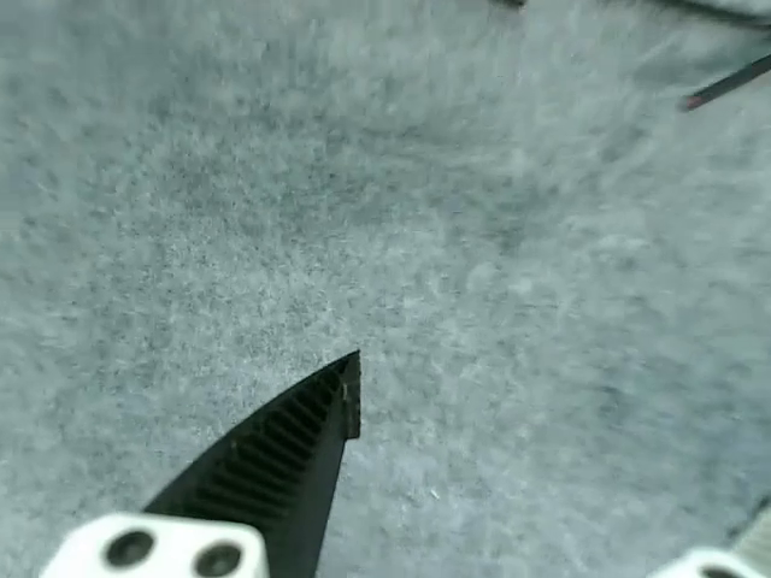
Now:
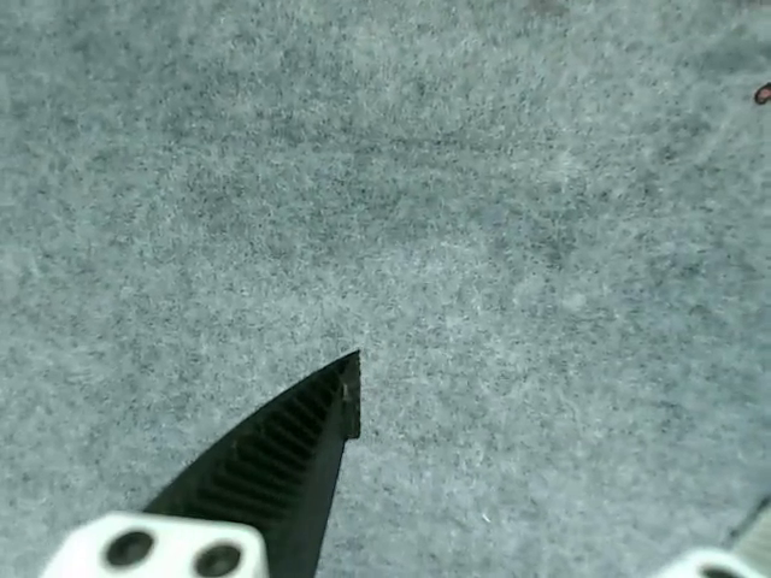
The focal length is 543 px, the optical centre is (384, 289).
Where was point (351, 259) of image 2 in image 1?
[318, 238]
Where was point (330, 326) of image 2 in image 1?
[294, 302]
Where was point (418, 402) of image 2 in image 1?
[375, 379]
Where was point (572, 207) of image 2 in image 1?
[524, 200]
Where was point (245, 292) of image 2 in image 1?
[216, 265]
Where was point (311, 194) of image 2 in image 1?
[284, 176]
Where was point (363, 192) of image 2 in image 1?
[332, 176]
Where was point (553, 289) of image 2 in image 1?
[504, 276]
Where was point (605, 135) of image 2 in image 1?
[554, 135]
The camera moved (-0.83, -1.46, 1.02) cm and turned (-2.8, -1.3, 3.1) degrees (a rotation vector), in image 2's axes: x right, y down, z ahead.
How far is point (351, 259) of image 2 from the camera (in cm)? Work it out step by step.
In image 1: (318, 238)
Lens distortion: small
Without the rotation = (318, 238) rotated by (2.8, 1.3, -3.1) degrees = (327, 215)
Parallax in y = 215 - 259 = -44 px
Pixels from centre = 215 - 289 = -74 px
Depth = (focal length * move down - pixels from centre * move ahead) / parallax = (543 * (-1.46) - (-74) * 1.02) / (-44) = (-792.78 - (-75.48)) / (-44) = -717.3 / (-44) = 16.3 cm
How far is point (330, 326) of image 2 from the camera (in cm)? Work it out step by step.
In image 1: (294, 302)
Lens distortion: small
Without the rotation = (294, 302) rotated by (2.8, 1.3, -3.1) degrees = (307, 280)
Parallax in y = 280 - 326 = -46 px
Pixels from centre = 280 - 289 = -9 px
Depth = (focal length * move down - pixels from centre * move ahead) / parallax = (543 * (-1.46) - (-9) * 1.02) / (-46) = (-792.78 - (-9.18)) / (-46) = -783.6 / (-46) = 17.0 cm
